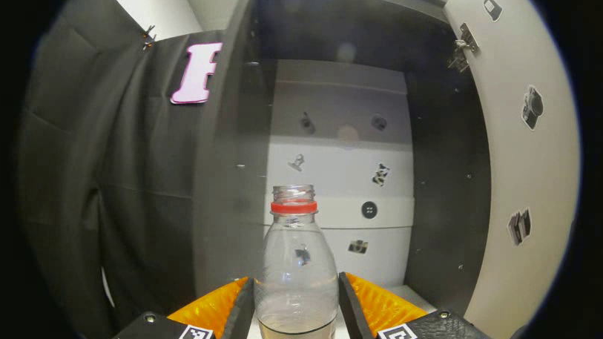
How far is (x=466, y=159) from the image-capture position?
30.2 cm

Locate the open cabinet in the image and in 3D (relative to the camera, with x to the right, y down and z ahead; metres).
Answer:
(343,33), at (0.083, -0.298, 0.380)

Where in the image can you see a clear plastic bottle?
(297,277)

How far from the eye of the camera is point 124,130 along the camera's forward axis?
739mm

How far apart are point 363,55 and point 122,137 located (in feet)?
2.992

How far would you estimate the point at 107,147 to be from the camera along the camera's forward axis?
717 millimetres

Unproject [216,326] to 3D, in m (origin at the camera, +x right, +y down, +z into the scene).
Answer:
(-0.040, 0.087, 0.084)

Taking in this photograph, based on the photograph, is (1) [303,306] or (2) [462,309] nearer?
(1) [303,306]

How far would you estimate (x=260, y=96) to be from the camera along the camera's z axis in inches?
14.98

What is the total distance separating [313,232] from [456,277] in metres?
0.315

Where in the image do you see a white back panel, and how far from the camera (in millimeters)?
(343,190), 495 millimeters

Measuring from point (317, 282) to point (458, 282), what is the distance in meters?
0.303

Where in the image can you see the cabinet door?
(524, 174)

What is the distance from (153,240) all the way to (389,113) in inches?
32.91

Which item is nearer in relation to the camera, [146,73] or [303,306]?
[303,306]

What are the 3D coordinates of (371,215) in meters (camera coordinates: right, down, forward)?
(0.153, 0.114, 0.486)

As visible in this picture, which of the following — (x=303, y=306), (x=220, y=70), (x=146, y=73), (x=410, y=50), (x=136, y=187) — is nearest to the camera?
(x=303, y=306)

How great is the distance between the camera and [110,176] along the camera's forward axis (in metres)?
0.684

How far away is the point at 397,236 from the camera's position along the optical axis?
0.481 meters

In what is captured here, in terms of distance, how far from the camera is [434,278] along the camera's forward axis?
33.6 centimetres

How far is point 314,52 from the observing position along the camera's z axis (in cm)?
48.4
